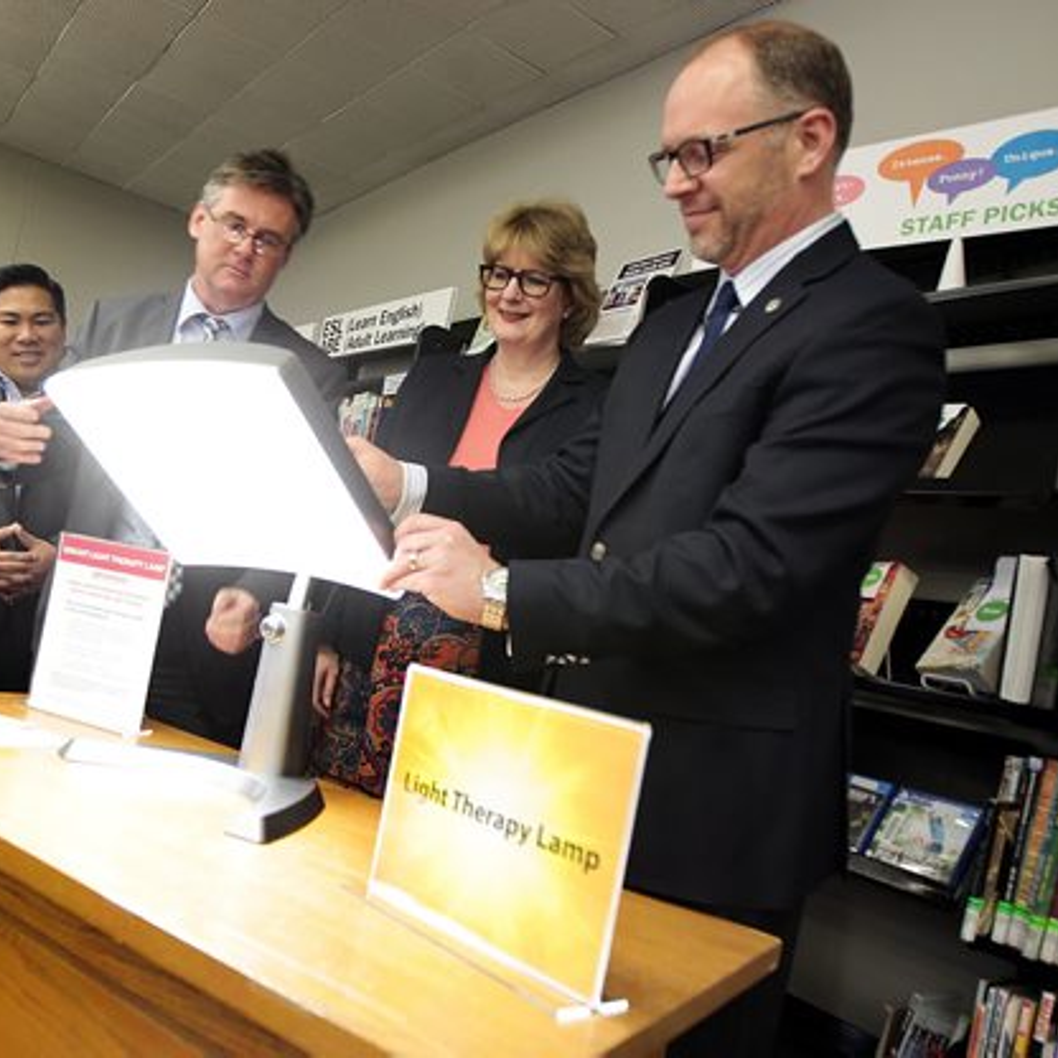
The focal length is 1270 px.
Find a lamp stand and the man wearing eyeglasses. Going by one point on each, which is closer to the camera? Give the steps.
Lamp stand: at (281, 723), depth: about 124.7 cm
Man wearing eyeglasses: at (197, 314), depth: about 192.0 cm
Comparison: 124.7 < 192.0
Closer: lamp stand
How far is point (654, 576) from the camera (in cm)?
118.5
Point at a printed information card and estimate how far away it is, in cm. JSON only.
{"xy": [512, 827], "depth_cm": 96.2}
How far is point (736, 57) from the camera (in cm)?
137.4
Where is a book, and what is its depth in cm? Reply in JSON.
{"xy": [998, 848], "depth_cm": 207.7}
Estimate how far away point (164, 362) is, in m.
1.129
